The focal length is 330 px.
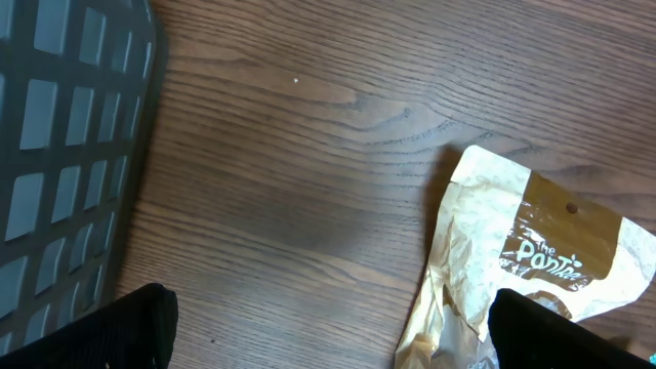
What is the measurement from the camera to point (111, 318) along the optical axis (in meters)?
0.07

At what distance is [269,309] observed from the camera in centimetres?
26.4

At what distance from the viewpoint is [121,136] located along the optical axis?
0.678 ft

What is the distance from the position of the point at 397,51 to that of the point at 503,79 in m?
0.08

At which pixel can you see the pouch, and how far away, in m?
(533, 246), 0.199 m

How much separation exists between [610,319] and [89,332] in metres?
0.34

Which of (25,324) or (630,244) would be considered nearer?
(25,324)

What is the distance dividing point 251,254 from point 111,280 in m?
0.11

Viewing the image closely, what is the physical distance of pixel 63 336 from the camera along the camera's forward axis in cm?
6.3

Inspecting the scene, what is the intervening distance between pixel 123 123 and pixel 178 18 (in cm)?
8.7

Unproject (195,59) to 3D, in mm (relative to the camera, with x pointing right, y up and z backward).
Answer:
(-96, 90, -237)

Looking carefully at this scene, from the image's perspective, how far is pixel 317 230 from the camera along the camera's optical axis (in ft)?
0.83

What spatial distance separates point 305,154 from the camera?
0.804 ft

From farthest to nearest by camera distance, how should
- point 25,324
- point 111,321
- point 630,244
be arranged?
1. point 630,244
2. point 25,324
3. point 111,321

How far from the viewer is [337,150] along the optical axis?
24.4 centimetres

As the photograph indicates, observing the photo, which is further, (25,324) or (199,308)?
(199,308)

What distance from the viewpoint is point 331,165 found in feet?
0.81

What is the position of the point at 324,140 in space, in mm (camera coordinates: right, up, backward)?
(-4, 32, -244)

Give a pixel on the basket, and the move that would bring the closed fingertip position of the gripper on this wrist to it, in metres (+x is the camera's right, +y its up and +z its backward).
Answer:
[62, 154], offset (-0.122, 0.048, -0.056)
